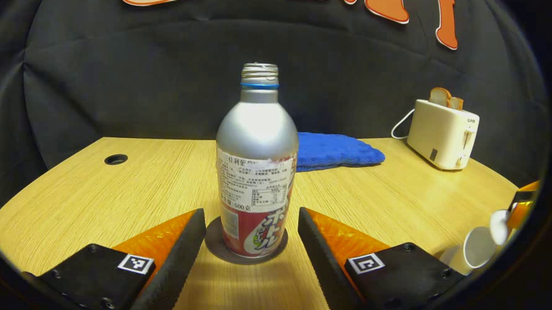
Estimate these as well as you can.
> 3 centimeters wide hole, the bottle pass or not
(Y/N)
N
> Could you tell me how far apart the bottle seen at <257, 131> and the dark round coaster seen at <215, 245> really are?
The distance from the bottle seen at <257, 131> to the dark round coaster seen at <215, 245> is 14.2 centimeters.
